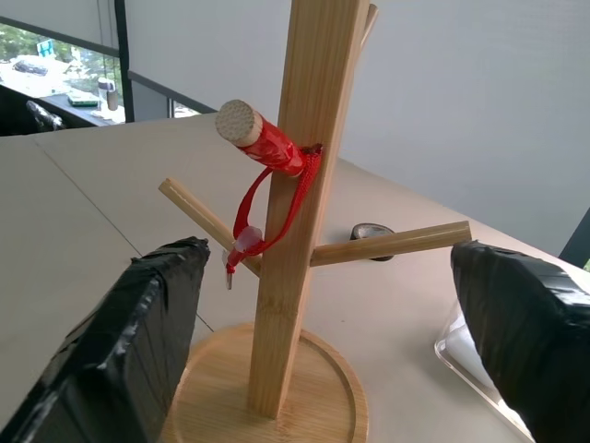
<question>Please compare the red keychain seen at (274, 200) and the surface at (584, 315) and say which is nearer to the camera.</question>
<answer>The surface at (584, 315)</answer>
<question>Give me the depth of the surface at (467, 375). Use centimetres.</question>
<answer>28 centimetres</answer>
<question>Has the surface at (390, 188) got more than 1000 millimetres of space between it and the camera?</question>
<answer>No</answer>
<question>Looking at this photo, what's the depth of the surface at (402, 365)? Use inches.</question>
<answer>11 inches</answer>
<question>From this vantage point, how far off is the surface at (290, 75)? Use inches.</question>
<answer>5 inches</answer>
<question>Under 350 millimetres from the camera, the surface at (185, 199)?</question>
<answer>Yes</answer>
